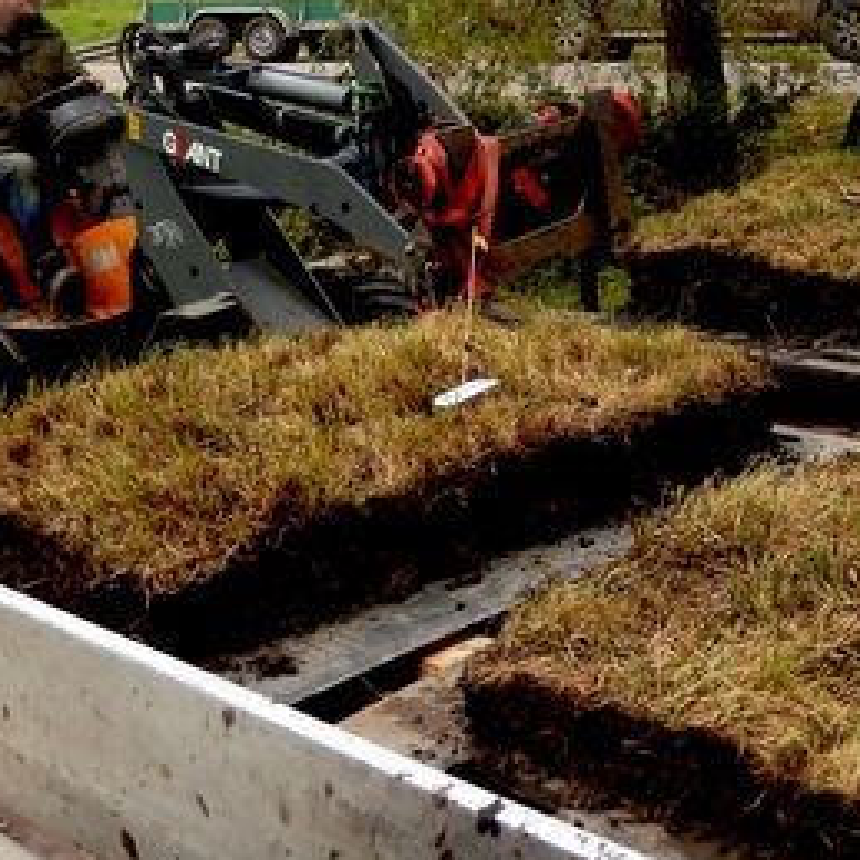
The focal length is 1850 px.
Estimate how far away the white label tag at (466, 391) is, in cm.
340.4
